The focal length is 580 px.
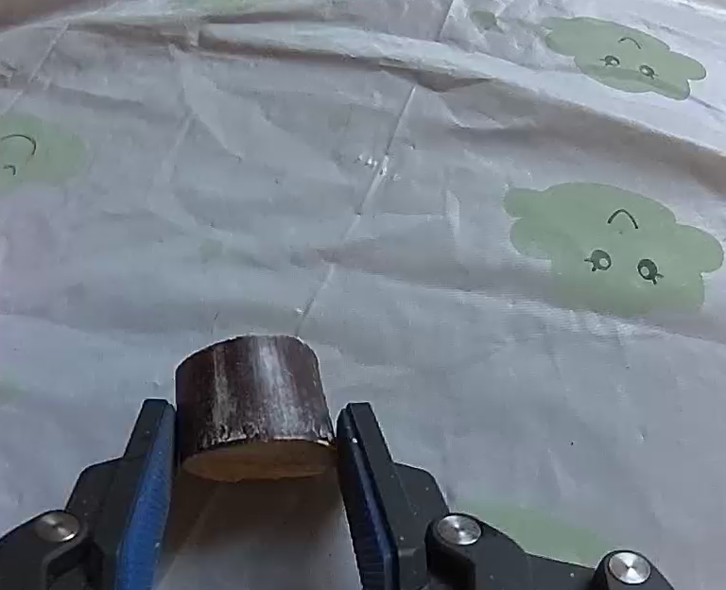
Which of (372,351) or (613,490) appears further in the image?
(372,351)

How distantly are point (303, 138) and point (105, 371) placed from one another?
9.6cm

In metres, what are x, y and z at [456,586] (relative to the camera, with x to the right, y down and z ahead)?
(0.015, 0.042, 0.076)

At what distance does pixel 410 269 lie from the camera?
0.512 ft

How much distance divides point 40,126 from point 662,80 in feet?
0.806

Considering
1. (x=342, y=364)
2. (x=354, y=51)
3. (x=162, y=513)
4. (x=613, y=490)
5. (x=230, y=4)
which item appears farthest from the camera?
(x=230, y=4)

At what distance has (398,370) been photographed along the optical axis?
14.1 cm

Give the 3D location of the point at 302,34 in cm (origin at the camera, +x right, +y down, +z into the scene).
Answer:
(-2.1, -10.2, 21.2)

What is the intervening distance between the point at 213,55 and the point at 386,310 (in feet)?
0.433

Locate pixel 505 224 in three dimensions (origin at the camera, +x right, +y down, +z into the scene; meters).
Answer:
(0.041, -0.019, 0.161)

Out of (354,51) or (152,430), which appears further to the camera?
(354,51)

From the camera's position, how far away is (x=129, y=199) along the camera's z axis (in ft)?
0.578

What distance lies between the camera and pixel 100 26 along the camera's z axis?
228mm

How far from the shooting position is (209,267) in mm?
161

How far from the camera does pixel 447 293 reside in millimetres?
151

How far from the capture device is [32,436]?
0.134 metres

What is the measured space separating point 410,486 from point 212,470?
0.044m

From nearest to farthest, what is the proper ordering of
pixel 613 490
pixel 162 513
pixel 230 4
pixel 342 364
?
pixel 162 513, pixel 613 490, pixel 342 364, pixel 230 4

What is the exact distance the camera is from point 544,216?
0.161 meters

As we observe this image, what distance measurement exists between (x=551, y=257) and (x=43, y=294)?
0.150 meters

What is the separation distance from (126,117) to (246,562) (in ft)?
0.531

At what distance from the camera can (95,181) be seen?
18.3 cm

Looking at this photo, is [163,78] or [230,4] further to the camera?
[230,4]
